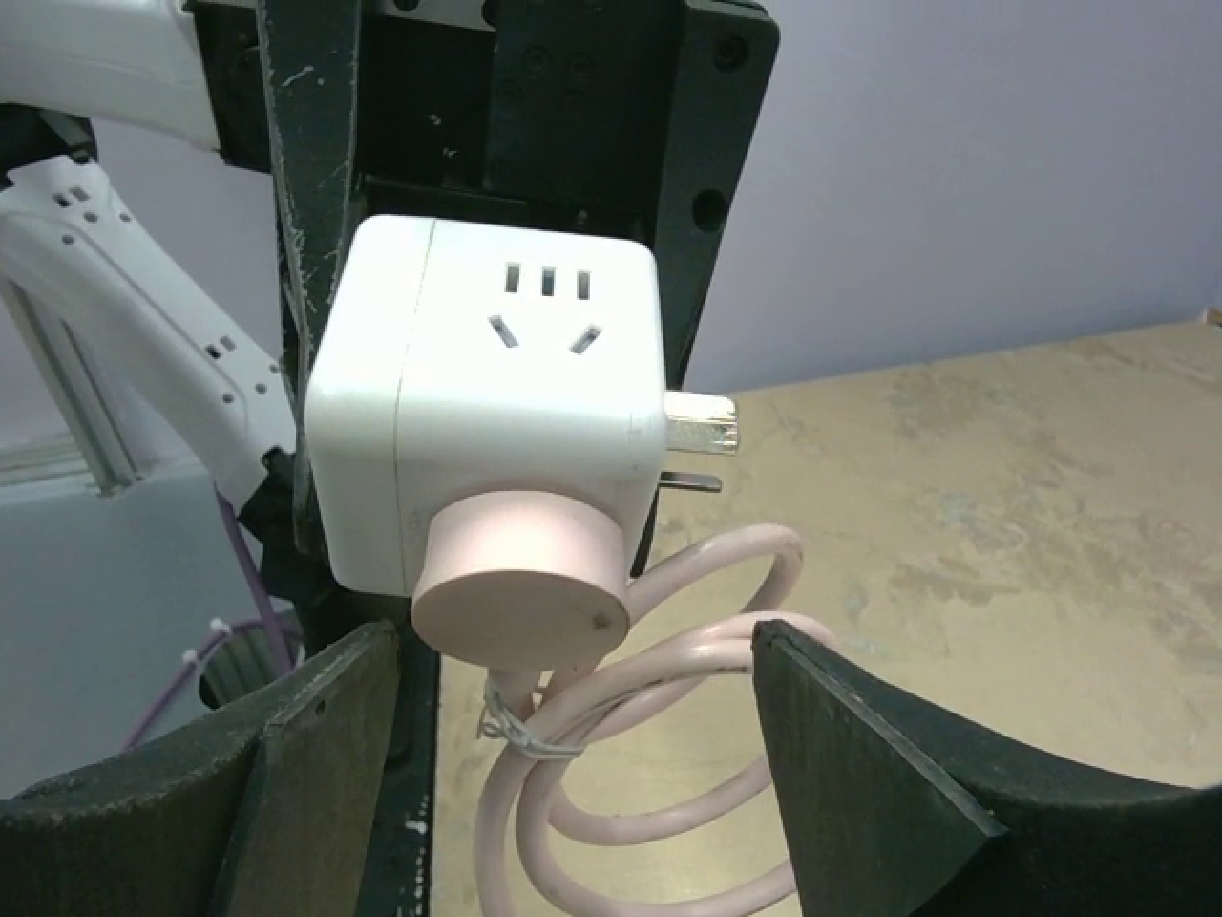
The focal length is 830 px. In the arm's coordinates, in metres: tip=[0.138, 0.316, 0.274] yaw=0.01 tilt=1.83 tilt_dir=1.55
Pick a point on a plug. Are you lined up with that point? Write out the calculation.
Plug: pixel (484, 415)
Where the gripper would land if it went straight down: (575, 616)
Error right in the picture ≈ -0.009 m
Error up in the picture ≈ 0.001 m
Picture right, in the arm's axes = (cos(yaw), sin(yaw)) = (cos(0.01), sin(0.01)) = (1.000, 0.010)
Picture up, in the arm's axes = (-sin(yaw), cos(yaw)) = (-0.010, 1.000)
Move = error right · picture right + error up · picture up = -0.009 · (1.000, 0.010) + 0.001 · (-0.010, 1.000) = (-0.009, 0.001) m
Target = tip + move = (0.138, 0.316) + (-0.009, 0.001) = (0.129, 0.317) m
Distance to move = √((-0.009)² + 0.001²) = 0.009 m
Lined up (within 0.02 m)? 0.009 < 0.02, so yes
